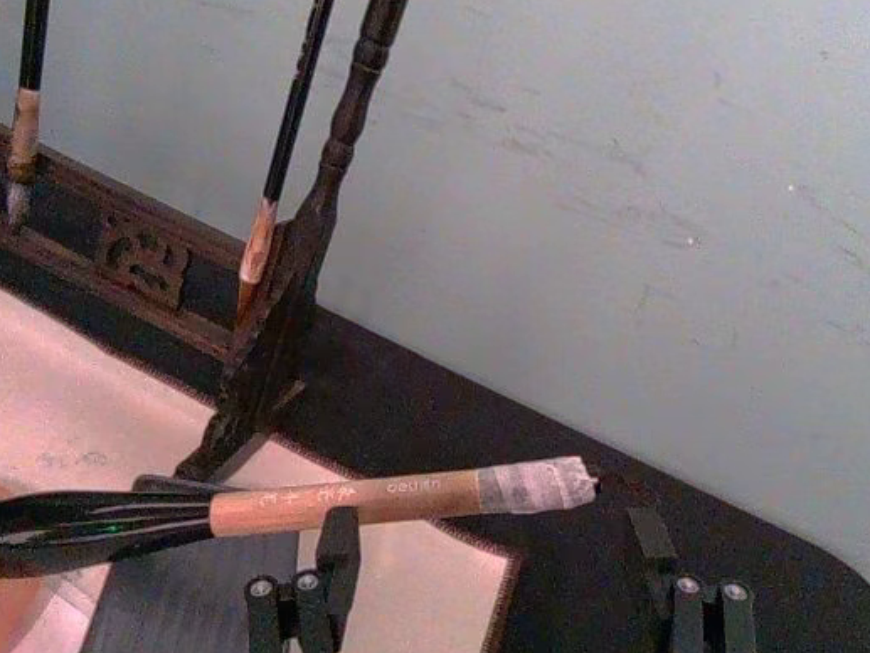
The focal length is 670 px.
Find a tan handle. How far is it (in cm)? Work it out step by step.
Location: (435, 495)
Opposite edges: (211, 514), (478, 492)
Span in the image = √((478 − 211)² + (514 − 492)²) = 268 px
True span ≈ 8.0 cm
Distance from the camera = focal length × true span ÷ span in the image = 670 × 8.0 ÷ 268 = 20.0 cm
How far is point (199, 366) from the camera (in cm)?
36.9
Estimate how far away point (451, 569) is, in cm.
31.4
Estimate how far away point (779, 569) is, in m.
0.405
